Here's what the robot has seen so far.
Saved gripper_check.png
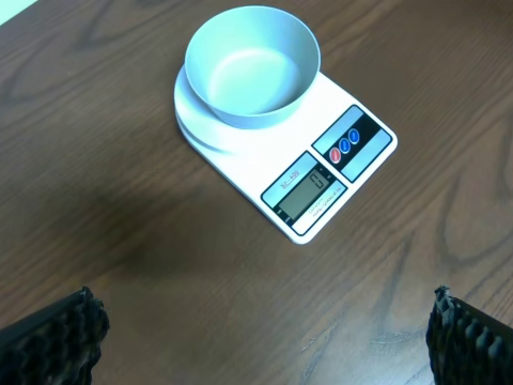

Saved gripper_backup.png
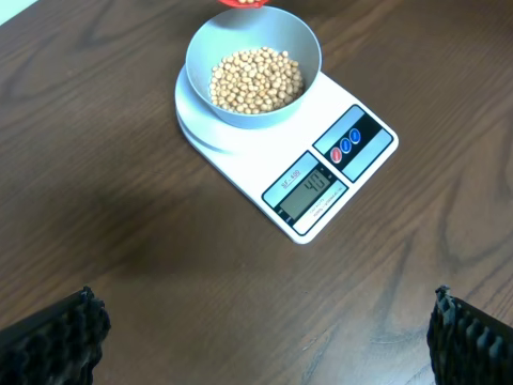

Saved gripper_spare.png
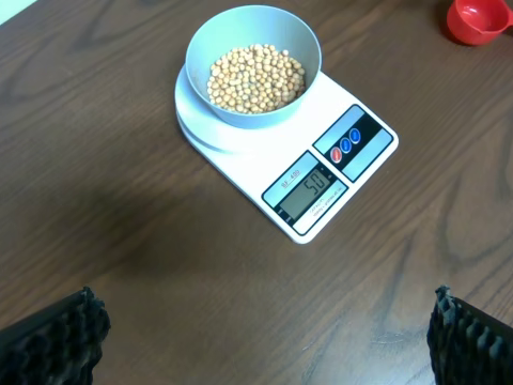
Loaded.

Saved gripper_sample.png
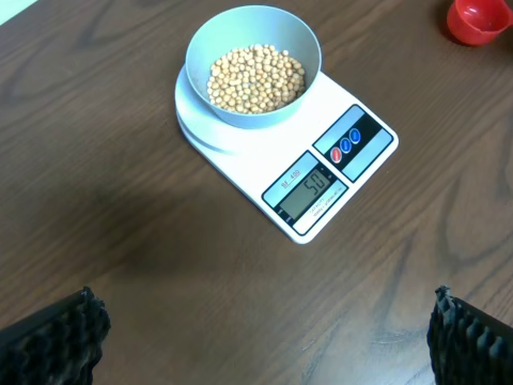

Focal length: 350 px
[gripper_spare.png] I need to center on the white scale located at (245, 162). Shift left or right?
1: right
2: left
2
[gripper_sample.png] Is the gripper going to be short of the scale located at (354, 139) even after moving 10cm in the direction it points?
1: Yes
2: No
1
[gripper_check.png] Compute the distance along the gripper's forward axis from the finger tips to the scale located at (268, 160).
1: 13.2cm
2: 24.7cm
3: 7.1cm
2
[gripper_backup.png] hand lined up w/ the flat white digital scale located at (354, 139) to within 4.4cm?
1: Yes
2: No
2
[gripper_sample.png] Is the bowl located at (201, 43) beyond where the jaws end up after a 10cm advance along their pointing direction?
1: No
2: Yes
2
